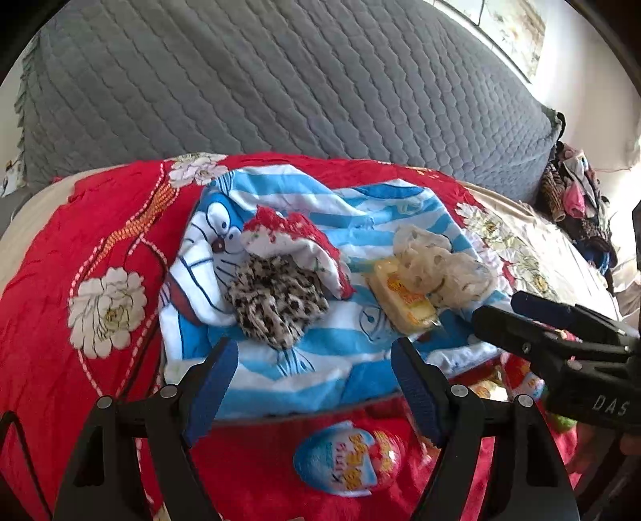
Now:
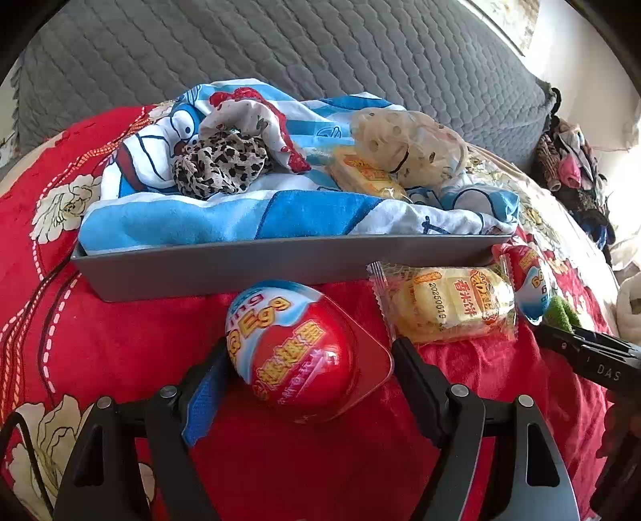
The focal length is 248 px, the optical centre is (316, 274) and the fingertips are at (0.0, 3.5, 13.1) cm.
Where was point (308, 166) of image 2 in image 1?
[353, 289]
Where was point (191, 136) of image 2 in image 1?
[227, 230]
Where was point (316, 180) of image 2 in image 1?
[360, 300]
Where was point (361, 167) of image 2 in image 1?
[401, 290]
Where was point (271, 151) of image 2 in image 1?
[326, 288]
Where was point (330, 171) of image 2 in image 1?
[369, 281]
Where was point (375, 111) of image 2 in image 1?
[420, 235]
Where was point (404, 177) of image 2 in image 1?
[438, 301]
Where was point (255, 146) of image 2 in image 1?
[316, 296]
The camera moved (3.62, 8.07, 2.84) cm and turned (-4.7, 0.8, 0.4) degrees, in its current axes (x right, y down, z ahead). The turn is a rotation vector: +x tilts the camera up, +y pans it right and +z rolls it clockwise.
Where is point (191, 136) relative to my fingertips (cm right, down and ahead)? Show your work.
In image 1: (227, 230)
Lens distortion: too large to triangulate
Depth by eye ≈ 20.5 cm
Right of the camera ≈ -13.0 cm
Down from the camera ≈ -14.4 cm
Offset = (right, down, depth) - fingertips = (-13.0, -14.4, 20.5) - (0.0, 3.5, 13.1) = (-13.0, -17.9, 7.4) cm
Would the fingertips close on that exact spot? no
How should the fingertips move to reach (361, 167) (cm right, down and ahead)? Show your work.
In image 1: (401, 290)
Lens distortion: too large to triangulate
Depth by eye ≈ 17.9 cm
Right of the camera ≈ 3.5 cm
Down from the camera ≈ -8.4 cm
Offset = (right, down, depth) - fingertips = (3.5, -8.4, 17.9) - (0.0, 3.5, 13.1) = (3.5, -11.9, 4.8) cm
Would the fingertips close on that exact spot? no
